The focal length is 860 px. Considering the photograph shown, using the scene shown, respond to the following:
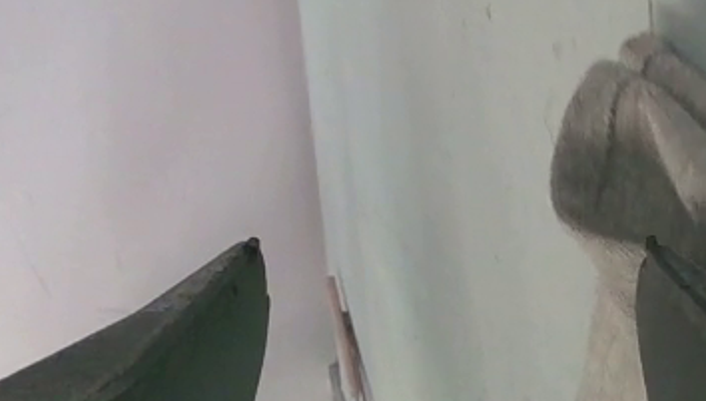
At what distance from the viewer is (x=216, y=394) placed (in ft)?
0.391

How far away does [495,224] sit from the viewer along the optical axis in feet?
0.986

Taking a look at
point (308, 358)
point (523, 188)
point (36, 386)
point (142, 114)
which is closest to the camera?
point (36, 386)

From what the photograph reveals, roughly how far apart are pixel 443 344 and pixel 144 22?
54.0cm

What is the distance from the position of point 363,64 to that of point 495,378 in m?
0.233

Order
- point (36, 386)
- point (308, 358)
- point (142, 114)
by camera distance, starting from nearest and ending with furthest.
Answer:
point (36, 386)
point (142, 114)
point (308, 358)

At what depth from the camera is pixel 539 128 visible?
245mm

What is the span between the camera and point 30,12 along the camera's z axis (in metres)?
0.813

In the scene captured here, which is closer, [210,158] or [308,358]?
[210,158]

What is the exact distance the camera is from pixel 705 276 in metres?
0.119

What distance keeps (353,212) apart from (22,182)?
393 millimetres

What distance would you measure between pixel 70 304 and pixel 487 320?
2.222ft

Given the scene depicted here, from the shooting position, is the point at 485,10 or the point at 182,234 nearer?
the point at 485,10

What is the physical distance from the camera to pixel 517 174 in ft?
0.884

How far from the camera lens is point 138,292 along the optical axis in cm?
92.8

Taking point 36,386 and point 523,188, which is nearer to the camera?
point 36,386

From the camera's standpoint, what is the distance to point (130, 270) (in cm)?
91.8

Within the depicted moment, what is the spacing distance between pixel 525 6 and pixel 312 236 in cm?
71.6

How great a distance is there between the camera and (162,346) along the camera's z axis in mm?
100

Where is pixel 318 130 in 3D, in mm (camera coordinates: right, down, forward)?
(-29, -63, 777)

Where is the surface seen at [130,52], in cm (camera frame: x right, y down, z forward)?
(-20.8, -14.1, 84.2)

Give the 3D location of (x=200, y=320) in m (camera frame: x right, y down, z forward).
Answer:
(-0.019, 0.015, 0.112)

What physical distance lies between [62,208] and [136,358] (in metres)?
0.827
